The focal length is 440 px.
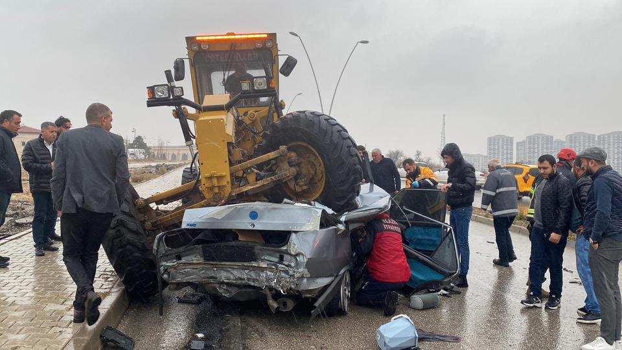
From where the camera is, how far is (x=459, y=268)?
19.0ft

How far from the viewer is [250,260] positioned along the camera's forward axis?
403cm

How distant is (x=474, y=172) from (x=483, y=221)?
6677 millimetres

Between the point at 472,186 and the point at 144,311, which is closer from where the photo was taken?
the point at 144,311

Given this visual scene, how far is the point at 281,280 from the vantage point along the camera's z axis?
389cm

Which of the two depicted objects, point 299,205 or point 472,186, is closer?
point 299,205

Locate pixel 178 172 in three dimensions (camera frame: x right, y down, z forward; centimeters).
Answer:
(-1032, -18, 3431)

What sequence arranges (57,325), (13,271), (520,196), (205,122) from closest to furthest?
(57,325) → (205,122) → (13,271) → (520,196)

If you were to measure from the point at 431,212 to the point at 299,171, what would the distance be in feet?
8.01

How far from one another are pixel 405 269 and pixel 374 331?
2.80ft

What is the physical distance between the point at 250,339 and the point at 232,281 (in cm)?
59

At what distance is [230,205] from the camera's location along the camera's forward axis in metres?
4.28

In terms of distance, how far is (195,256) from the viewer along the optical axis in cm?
421

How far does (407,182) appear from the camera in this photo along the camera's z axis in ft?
32.8

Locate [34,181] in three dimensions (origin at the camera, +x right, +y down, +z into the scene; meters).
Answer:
(-3.98, 0.09, 6.34)

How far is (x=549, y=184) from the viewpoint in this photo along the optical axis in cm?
529

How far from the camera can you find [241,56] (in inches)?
271

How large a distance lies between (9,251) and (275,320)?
4777mm

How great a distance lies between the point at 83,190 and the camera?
154 inches

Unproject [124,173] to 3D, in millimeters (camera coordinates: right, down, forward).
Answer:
(-1771, -15, 4176)

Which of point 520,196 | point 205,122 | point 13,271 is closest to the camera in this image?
point 205,122

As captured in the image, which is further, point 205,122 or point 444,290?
point 444,290

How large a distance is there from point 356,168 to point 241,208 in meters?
1.37
